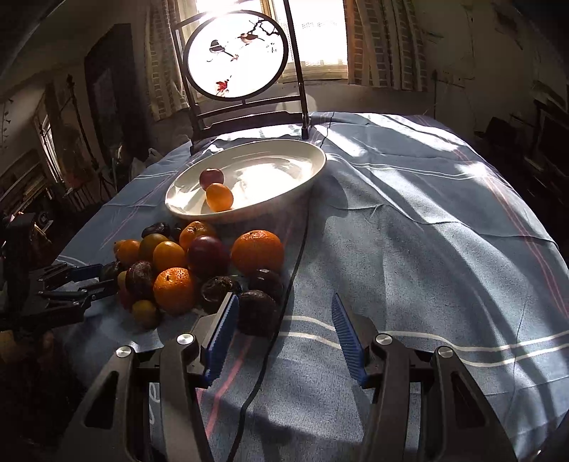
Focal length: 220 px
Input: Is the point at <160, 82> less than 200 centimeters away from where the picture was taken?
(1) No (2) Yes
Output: 2
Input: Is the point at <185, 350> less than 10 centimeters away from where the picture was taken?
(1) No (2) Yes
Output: 2
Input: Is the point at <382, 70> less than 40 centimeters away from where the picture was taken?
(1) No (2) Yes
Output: 1
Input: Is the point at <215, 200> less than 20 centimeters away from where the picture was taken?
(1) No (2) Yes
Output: 1
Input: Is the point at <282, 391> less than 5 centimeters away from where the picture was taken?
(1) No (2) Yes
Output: 1
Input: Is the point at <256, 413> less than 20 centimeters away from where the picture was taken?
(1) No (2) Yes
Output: 2
